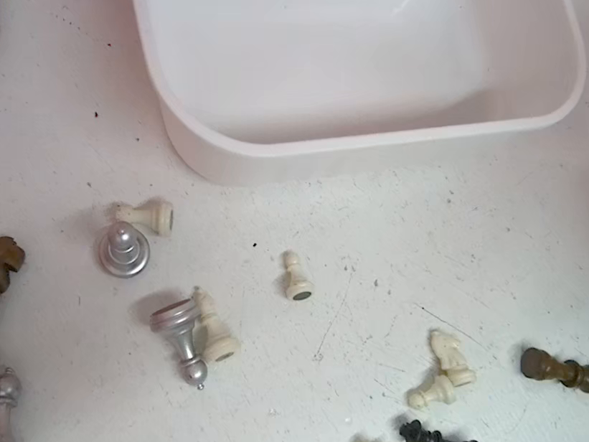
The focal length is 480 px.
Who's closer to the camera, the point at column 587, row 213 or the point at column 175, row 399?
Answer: the point at column 175, row 399
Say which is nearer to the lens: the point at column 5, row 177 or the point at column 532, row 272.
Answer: the point at column 5, row 177
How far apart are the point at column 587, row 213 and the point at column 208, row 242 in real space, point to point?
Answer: 0.265 m
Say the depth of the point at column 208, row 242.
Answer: 0.262 m
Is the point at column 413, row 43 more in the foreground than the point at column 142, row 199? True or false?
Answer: false
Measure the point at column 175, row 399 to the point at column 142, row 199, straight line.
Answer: 0.101 m
